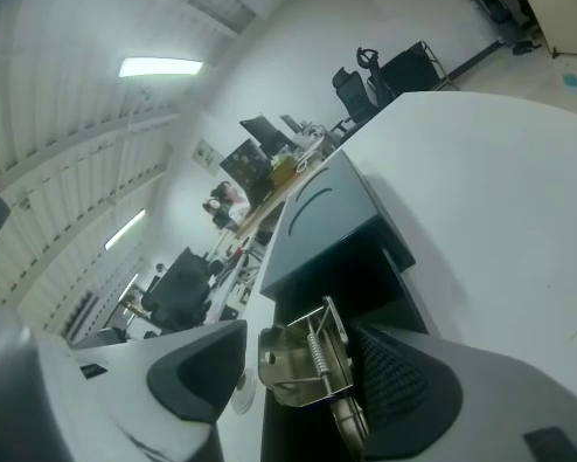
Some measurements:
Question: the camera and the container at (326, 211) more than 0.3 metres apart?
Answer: no

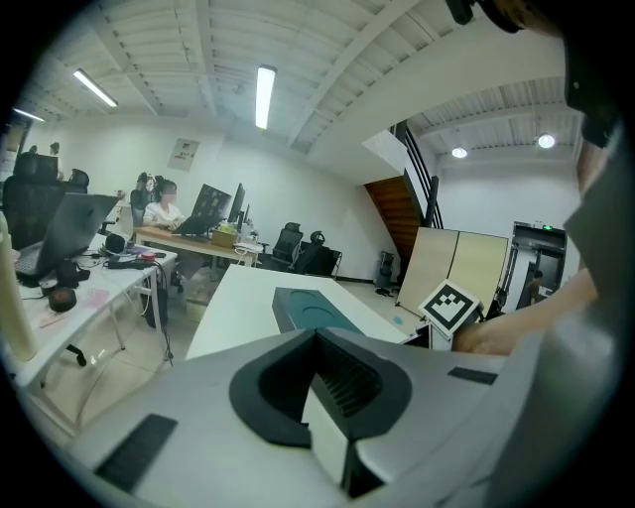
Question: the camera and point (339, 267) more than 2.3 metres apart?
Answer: yes

